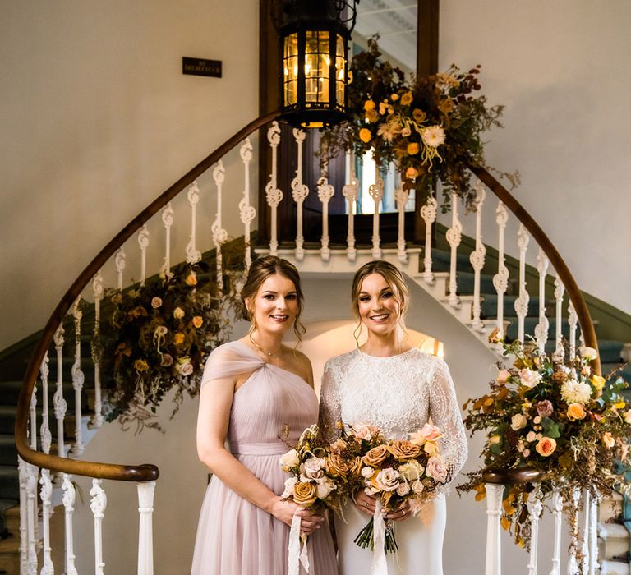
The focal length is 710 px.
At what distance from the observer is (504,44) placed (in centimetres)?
558

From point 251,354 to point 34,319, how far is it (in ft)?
10.9

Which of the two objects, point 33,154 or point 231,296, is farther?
point 33,154

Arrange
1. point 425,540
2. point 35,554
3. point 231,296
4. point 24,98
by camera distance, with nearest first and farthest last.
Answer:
point 425,540 → point 35,554 → point 231,296 → point 24,98

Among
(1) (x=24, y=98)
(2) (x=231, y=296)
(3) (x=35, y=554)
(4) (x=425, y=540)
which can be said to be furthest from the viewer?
(1) (x=24, y=98)

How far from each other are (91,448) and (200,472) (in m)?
0.89

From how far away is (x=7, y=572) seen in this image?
145 inches

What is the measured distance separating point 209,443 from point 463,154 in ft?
8.42

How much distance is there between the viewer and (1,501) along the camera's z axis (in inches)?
154

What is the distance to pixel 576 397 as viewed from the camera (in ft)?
9.62

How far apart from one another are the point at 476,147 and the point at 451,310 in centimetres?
102

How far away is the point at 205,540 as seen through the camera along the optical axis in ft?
8.57

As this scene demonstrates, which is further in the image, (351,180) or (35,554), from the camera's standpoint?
(351,180)

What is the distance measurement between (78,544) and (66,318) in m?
1.54

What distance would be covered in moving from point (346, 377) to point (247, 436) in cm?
45

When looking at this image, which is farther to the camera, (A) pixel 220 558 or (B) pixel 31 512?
(B) pixel 31 512

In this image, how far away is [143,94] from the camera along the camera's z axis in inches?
223

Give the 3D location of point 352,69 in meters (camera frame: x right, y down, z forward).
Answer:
(0.23, -1.34, 4.34)

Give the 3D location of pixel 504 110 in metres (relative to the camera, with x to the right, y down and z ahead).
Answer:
(1.49, -1.40, 5.59)

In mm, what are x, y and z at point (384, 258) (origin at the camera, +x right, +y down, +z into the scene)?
(454, -191, 4629)

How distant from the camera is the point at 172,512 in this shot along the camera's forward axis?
17.2ft

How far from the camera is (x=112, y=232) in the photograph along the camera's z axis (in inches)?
219

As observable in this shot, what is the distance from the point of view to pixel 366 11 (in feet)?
24.7
